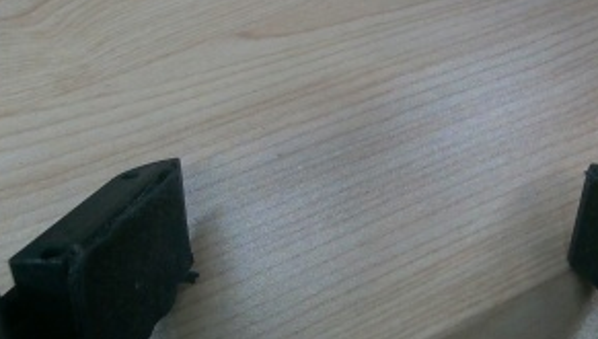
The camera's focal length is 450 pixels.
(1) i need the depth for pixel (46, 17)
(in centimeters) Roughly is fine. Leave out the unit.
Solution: 15
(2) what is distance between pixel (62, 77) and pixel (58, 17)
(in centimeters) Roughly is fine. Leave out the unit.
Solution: 2
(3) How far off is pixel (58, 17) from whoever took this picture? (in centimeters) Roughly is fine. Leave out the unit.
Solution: 15
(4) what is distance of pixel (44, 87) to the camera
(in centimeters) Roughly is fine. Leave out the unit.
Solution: 15
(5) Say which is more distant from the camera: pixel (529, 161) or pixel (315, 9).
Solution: pixel (315, 9)
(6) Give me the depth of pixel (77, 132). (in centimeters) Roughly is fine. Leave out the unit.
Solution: 14
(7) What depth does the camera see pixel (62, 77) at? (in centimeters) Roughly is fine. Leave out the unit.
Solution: 15
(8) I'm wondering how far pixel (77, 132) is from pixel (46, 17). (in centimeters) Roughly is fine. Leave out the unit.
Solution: 5
